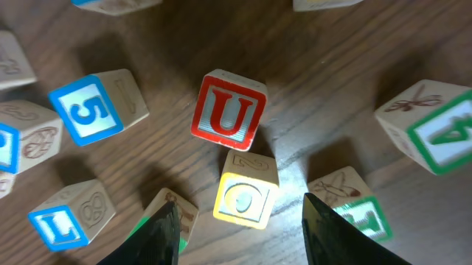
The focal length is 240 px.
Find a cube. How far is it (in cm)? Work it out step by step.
Pixel: (99, 105)
Endpoints: (86, 76), (112, 135)
Size in pixels = √((112 - 86)² + (135 - 76)²) = 64 px
Physical size ≈ 3.0 cm
Depth = focal length × physical size / size in pixels = 240 × 3.0 / 64 = 11.2 cm
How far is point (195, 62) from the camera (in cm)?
13.5
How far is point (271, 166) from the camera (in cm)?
13.7
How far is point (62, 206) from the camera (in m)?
0.138
